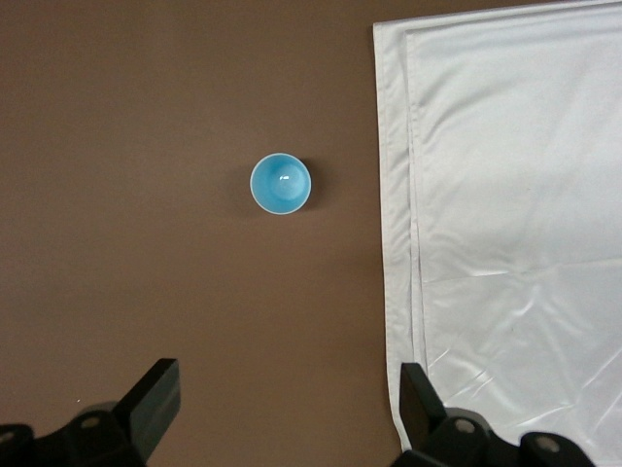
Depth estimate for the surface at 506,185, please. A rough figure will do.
About 54 centimetres
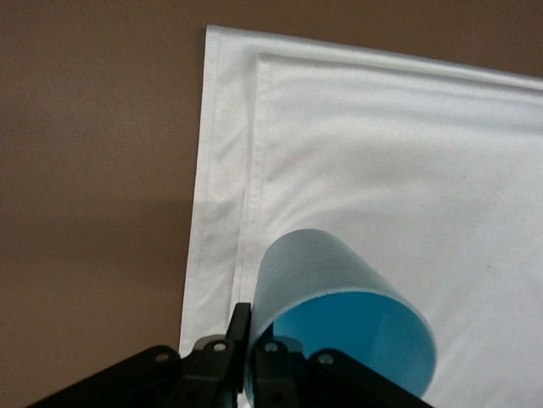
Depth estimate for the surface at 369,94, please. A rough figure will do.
About 27 centimetres
